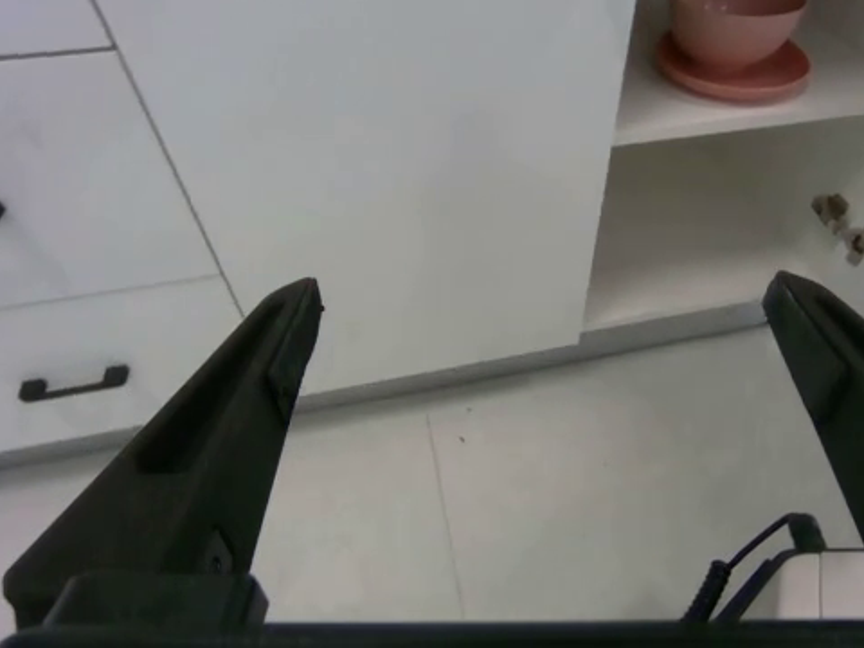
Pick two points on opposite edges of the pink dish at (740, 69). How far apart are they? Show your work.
Actual size ≈ 15.9 cm
Edges: (660, 65), (809, 74)
Size in the image = √((809 − 660)² + (74 − 65)²) = 149 px
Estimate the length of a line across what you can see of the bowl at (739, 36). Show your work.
Actual size ≈ 11.6 cm
Edges: (674, 36), (789, 36)
Size in the image = 789 − 674 = 115 px
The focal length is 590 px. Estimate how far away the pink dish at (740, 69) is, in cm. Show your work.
Distance = focal length × actual size ÷ size in the image = 590 × 15.9 ÷ 149 = 63.0 cm
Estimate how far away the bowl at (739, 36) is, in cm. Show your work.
Distance = focal length × actual size ÷ size in the image = 590 × 11.6 ÷ 115 = 59.5 cm
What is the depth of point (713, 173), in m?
0.972
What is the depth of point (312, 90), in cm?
44.4
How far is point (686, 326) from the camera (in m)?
0.895
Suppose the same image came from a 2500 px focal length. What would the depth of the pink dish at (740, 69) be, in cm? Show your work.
Distance = focal length × actual size ÷ size in the image = 2500 × 15.9 ÷ 149 = 266.8 cm
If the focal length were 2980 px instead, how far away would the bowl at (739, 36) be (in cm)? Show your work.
Distance = focal length × actual size ÷ size in the image = 2980 × 11.6 ÷ 115 = 300.6 cm
